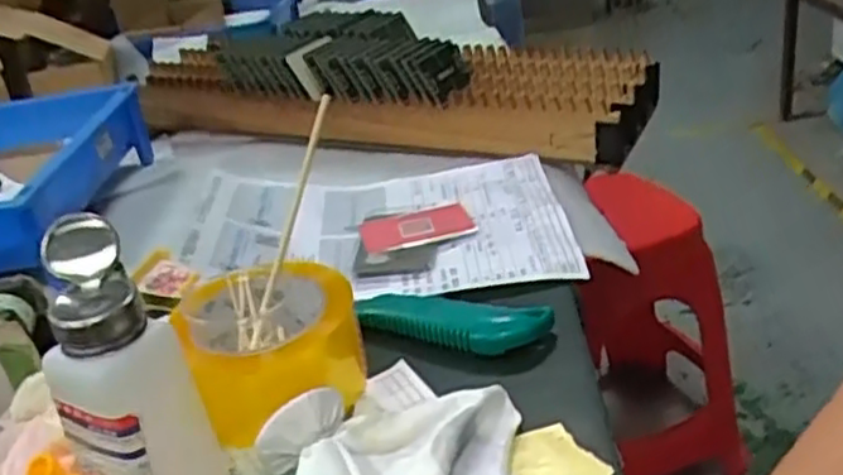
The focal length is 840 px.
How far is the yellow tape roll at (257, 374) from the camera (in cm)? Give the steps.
Opposite edges: (192, 376), (356, 313)
Actual size ≈ 10.3 cm
Apparent size = √((356 - 192)² + (376 - 313)²) = 176 px
Distance = focal length · actual size / apparent size = 840 · 10.3 / 176 = 49.2 cm
